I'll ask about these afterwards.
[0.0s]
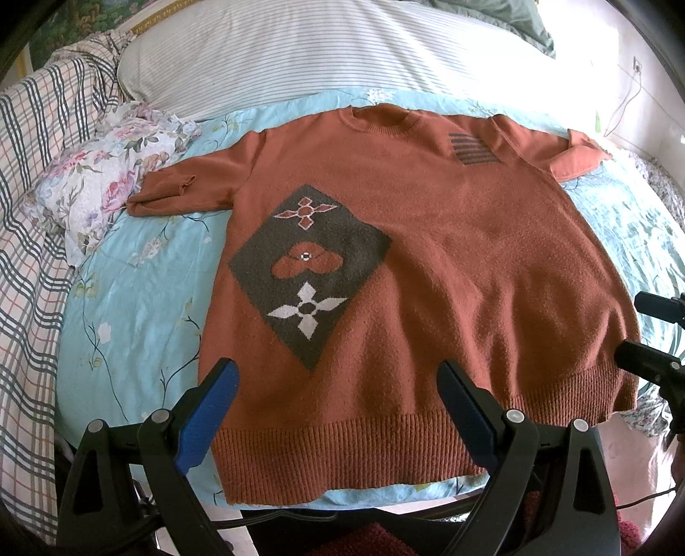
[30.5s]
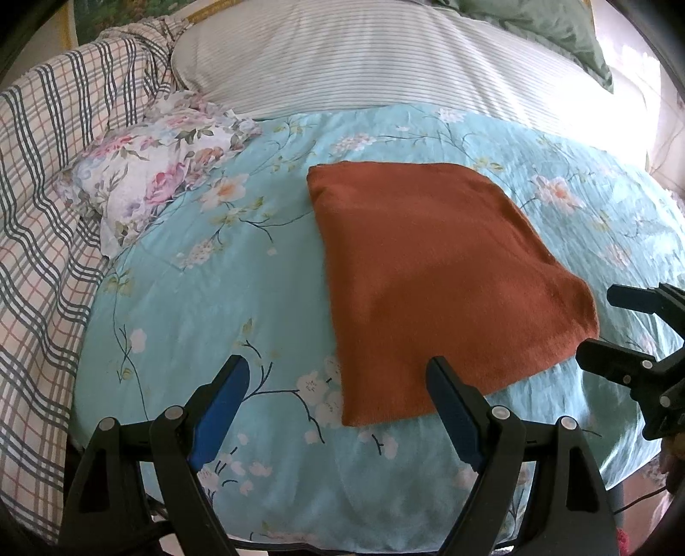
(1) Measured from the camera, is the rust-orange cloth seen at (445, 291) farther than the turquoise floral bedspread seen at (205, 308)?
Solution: no
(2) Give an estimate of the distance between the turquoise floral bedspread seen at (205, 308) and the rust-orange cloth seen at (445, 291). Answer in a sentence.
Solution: The straight-line distance between the turquoise floral bedspread seen at (205, 308) and the rust-orange cloth seen at (445, 291) is 8.6 inches.
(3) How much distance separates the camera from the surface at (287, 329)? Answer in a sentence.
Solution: The surface at (287, 329) appears at a camera distance of 8.6 inches.
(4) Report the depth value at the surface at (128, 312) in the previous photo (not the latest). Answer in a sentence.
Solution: From the lens, the surface at (128, 312) in the previous photo (not the latest) is about 9.9 inches away.
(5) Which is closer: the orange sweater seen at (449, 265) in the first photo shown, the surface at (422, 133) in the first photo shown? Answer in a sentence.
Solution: For the orange sweater seen at (449, 265) in the first photo shown versus the surface at (422, 133) in the first photo shown, closer to the camera is the orange sweater seen at (449, 265) in the first photo shown.
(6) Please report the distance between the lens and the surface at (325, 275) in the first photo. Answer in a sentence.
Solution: The camera's distance to the surface at (325, 275) in the first photo comes out to 9.6 inches.
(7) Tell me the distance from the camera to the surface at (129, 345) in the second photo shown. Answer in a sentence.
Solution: The surface at (129, 345) in the second photo shown appears at a camera distance of 8.7 inches.
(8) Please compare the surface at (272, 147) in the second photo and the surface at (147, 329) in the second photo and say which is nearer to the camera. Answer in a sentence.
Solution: Comparing the surface at (272, 147) in the second photo and the surface at (147, 329) in the second photo, the smaller distance from the camera belongs to the surface at (147, 329) in the second photo.
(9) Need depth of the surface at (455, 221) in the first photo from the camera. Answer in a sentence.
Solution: The camera's distance to the surface at (455, 221) in the first photo comes out to 10.6 inches.
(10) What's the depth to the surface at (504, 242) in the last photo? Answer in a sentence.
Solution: The estimated depth of the surface at (504, 242) in the last photo from the camera is 8.3 inches.
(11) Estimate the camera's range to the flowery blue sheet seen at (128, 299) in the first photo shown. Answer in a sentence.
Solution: Looking through the camera, the flowery blue sheet seen at (128, 299) in the first photo shown is about 10.3 inches away.
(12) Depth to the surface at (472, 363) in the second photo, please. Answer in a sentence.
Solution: In camera coordinates, the surface at (472, 363) in the second photo has a depth of 6.0 inches.
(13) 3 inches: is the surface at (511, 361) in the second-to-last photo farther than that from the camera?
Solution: yes
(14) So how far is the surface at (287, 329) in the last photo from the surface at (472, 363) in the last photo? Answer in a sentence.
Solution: The 3D distance between the surface at (287, 329) in the last photo and the surface at (472, 363) in the last photo comes to 5.7 inches.
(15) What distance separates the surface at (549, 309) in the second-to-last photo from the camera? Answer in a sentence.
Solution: The range from the camera to the surface at (549, 309) in the second-to-last photo is 7.4 inches.
